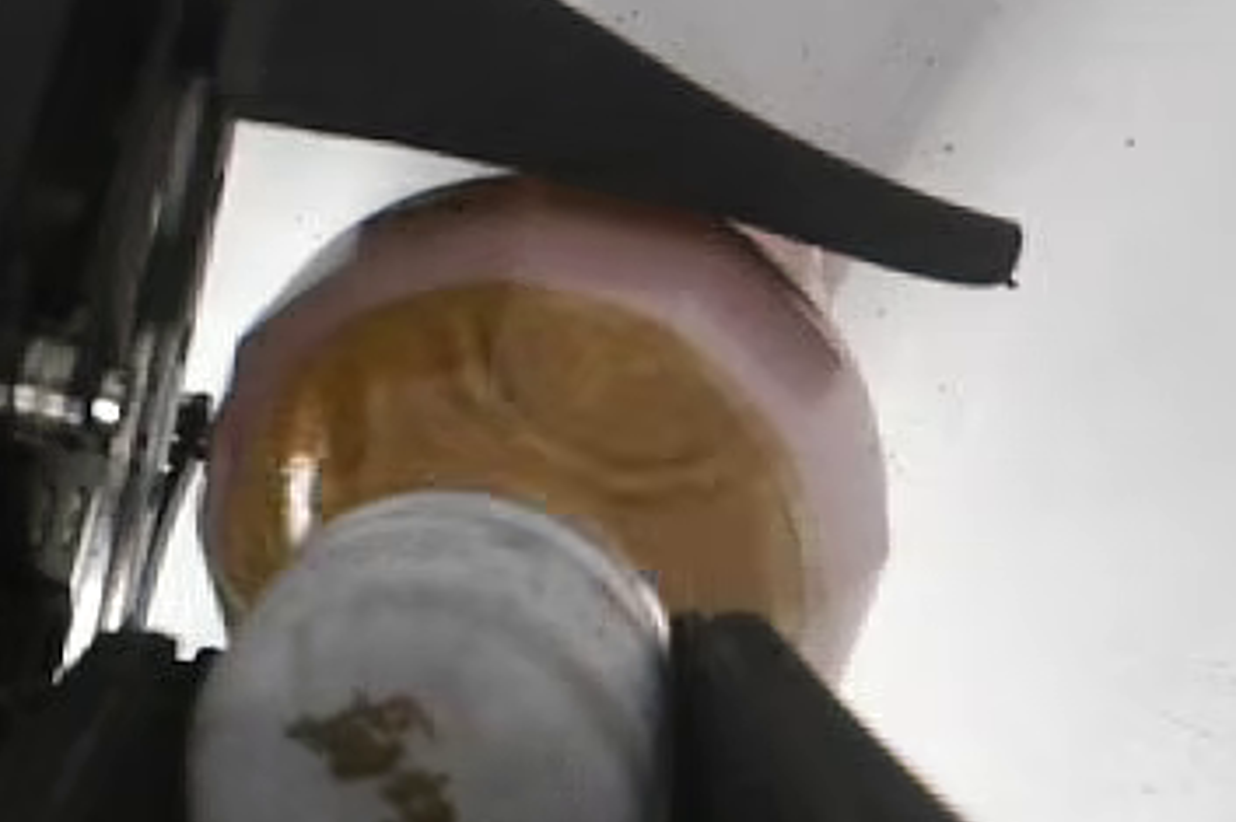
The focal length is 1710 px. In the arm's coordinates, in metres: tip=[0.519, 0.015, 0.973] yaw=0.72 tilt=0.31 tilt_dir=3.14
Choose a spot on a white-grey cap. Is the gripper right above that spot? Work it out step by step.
White-grey cap: at (428, 746)
Going straight down, the gripper lands at: (426, 753)
Offset right in the picture ≈ 0.004 m
Offset up in the picture ≈ 0.009 m
Picture right, in the arm's axes = (cos(yaw), sin(yaw)) = (cos(0.72), sin(0.72)) = (0.752, 0.659)
Picture up, in the arm's axes = (-sin(yaw), cos(yaw)) = (-0.659, 0.752)
Move = offset right × picture right + offset up × picture up = 0.004 × (0.752, 0.659) + 0.009 × (-0.659, 0.752) = (-0.003, 0.009) m
Goal = tip + move = (0.519, 0.015) + (-0.003, 0.009) = (0.516, 0.024) m
Length of the move = √((-0.003)² + 0.009²) = 0.009 m
Lined up (within 0.02 m)? 0.009 < 0.02, so yes
